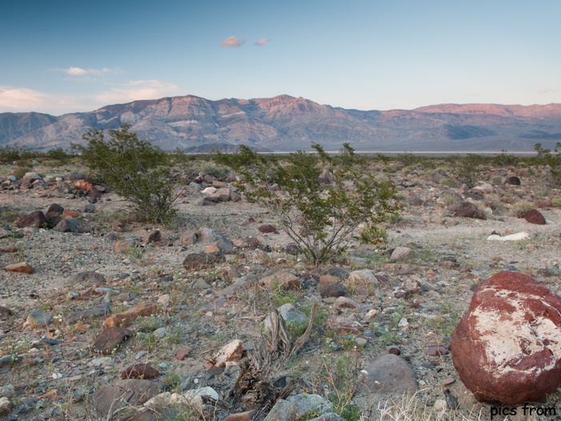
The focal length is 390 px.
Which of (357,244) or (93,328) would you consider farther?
(357,244)

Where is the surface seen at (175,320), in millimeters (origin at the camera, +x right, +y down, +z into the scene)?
(-1239, 1302, 4632)

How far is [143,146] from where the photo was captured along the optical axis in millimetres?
11782

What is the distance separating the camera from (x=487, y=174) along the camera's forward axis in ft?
75.2

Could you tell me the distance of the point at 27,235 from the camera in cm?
801

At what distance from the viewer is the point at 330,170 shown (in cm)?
682

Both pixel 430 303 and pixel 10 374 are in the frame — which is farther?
pixel 430 303

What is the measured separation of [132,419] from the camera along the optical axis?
276 centimetres

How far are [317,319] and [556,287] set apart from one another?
370 cm

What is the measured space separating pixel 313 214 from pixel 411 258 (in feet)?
6.60

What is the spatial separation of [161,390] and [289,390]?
108cm

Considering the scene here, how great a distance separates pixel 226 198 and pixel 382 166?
17.5 m

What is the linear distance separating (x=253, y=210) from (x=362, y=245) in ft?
15.1

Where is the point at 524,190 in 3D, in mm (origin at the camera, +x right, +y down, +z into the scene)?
(10716, -859, 17019)

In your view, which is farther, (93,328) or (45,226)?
(45,226)

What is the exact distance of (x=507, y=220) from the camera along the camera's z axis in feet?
38.1

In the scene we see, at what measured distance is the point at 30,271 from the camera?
6.39 meters

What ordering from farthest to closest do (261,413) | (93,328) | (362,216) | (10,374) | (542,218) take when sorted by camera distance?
(542,218), (362,216), (93,328), (10,374), (261,413)

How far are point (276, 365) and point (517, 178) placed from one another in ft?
64.8

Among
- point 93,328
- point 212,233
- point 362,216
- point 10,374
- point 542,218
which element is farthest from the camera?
point 542,218

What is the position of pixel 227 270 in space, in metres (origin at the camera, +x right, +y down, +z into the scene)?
(-0.85, 0.96, 6.32)

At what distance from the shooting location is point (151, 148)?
39.4 feet

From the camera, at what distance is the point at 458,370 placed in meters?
3.10
